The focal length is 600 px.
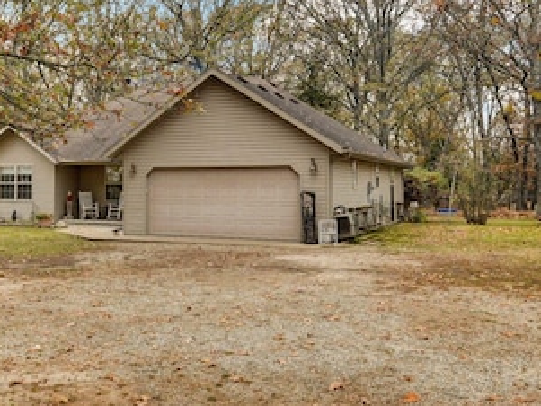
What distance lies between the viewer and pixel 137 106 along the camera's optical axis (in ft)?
80.5

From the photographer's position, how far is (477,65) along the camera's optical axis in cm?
3156

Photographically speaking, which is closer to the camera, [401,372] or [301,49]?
[401,372]

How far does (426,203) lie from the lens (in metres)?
36.8

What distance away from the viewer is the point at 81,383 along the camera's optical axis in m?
4.94

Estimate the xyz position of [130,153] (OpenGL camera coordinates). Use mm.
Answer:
(-4531, 1596, -18869)

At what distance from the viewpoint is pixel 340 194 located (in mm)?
19035

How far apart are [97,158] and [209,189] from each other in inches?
239

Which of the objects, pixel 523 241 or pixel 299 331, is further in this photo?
pixel 523 241

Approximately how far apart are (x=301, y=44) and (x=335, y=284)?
898 inches

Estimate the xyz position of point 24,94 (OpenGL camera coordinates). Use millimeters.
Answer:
(-5277, 2337, -12087)

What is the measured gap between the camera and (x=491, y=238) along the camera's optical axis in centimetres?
2017

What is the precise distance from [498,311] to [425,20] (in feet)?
72.5

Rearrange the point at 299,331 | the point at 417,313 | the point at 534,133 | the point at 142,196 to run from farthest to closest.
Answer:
the point at 534,133, the point at 142,196, the point at 417,313, the point at 299,331

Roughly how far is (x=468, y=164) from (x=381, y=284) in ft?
82.4

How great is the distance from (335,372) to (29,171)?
21.5 metres

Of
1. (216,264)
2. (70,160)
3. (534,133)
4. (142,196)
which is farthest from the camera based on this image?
(534,133)

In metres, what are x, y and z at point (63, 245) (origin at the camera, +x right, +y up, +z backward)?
(-5.70, -1.18, -15.93)

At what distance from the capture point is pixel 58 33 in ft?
44.3

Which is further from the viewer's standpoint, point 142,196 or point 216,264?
point 142,196

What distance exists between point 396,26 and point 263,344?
81.8 feet

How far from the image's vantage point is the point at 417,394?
5.14 metres

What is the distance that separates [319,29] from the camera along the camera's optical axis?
29.4 metres
